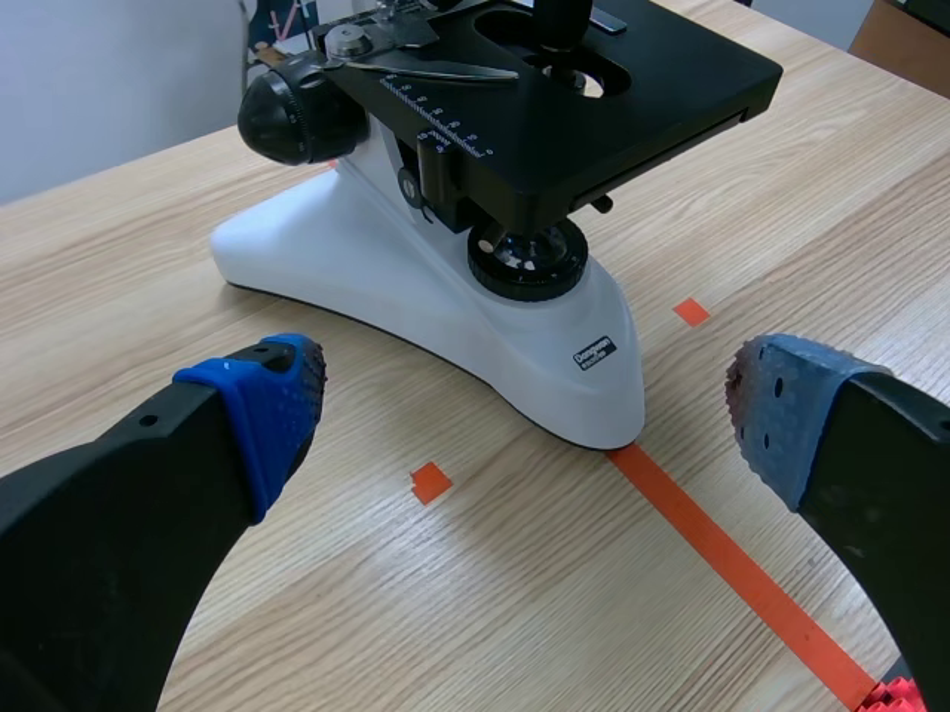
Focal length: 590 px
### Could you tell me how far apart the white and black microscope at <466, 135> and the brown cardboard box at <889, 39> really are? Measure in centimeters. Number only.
85.1

